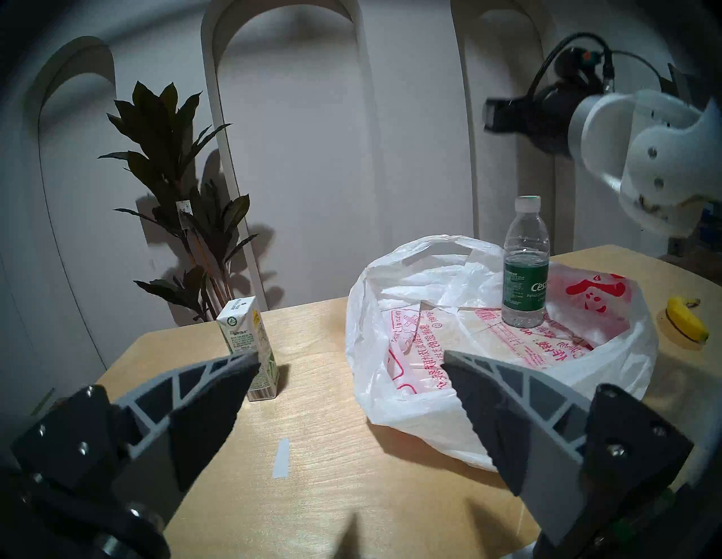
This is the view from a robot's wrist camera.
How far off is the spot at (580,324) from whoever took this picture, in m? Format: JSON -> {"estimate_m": 0.33}
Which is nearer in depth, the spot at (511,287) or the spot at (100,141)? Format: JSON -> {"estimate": "spot at (511,287)"}
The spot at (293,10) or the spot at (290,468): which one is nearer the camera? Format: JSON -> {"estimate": "spot at (290,468)"}
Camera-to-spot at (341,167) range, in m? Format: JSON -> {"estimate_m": 1.55}
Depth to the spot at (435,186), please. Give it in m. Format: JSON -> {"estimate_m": 1.48}
